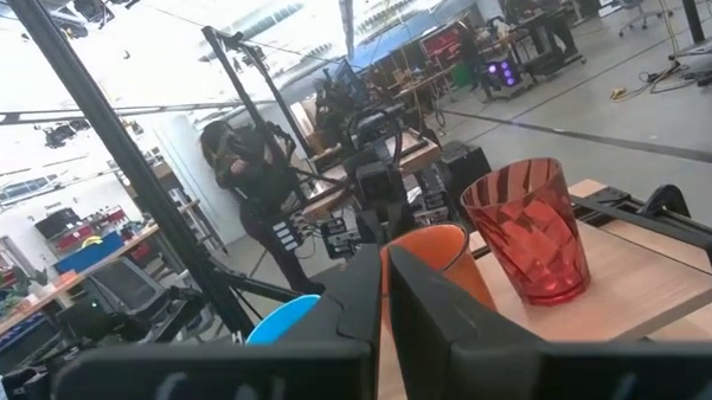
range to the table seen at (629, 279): 32.2 cm
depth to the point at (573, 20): 465.5 cm
